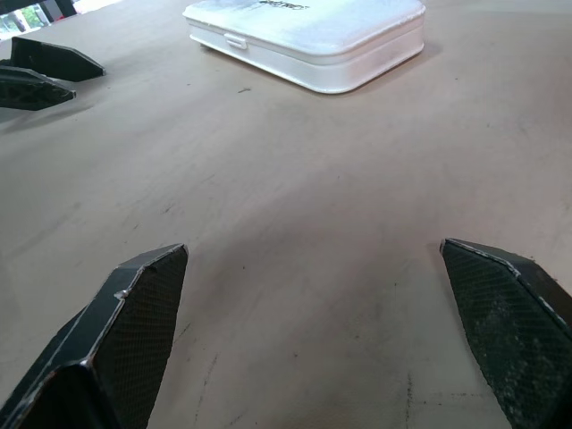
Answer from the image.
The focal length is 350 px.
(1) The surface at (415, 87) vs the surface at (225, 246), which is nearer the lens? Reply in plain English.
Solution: The surface at (225, 246) sits closer.
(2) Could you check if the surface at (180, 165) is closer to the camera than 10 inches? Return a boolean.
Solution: True
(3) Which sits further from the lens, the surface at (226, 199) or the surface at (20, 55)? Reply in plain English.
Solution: My answer is the surface at (20, 55).
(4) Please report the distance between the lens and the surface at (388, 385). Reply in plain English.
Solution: Somewhere near 3.3 inches.
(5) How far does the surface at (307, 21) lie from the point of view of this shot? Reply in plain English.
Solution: Estimated at 7.6 inches.
